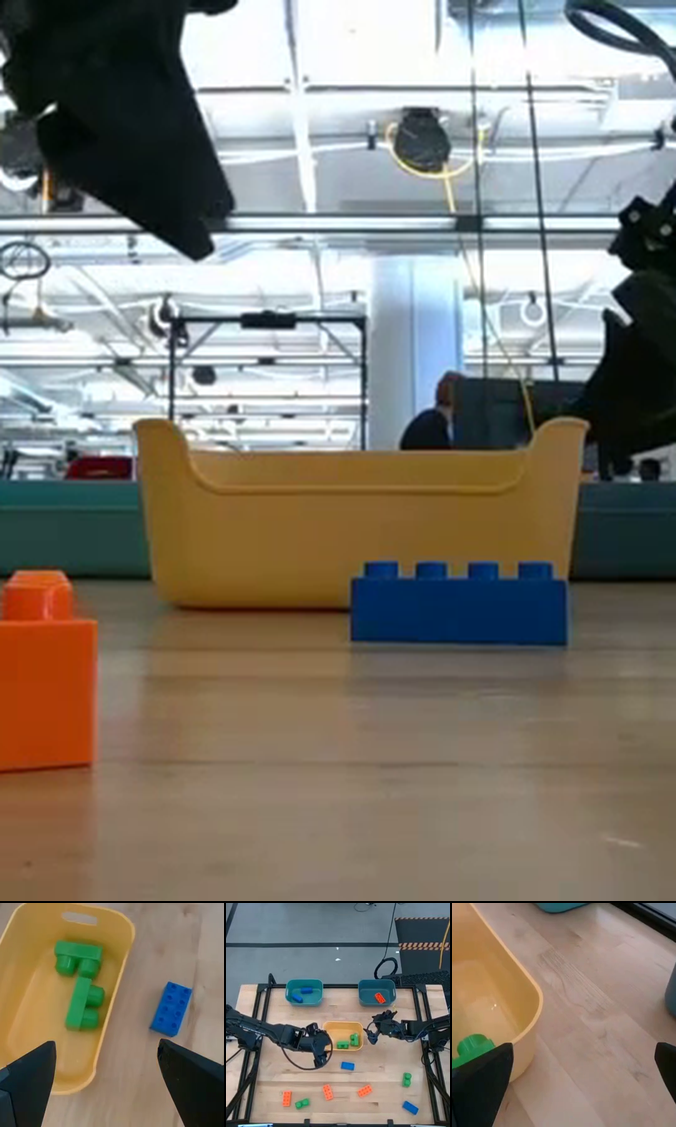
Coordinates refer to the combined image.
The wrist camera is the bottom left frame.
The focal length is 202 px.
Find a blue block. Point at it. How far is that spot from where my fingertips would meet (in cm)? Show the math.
Where the fingertips would meet: pixel (106, 1052), depth ≈ 11.0 cm
Blue block: pixel (170, 1009), depth ≈ 25.5 cm
Ahead = object depth - fingertip depth = 25.5 - 11.0 = 14.5 cm
Right of the fingertips ≈ 9.5 cm
Down from the fingertips ≈ -2.8 cm
Total distance = √(ahead² + right² + down²) = √(14.5² + 9.5² + (-2.8)²) = 17.6 cm
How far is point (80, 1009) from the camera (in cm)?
24.5
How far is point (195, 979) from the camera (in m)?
0.28
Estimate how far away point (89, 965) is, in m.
0.27
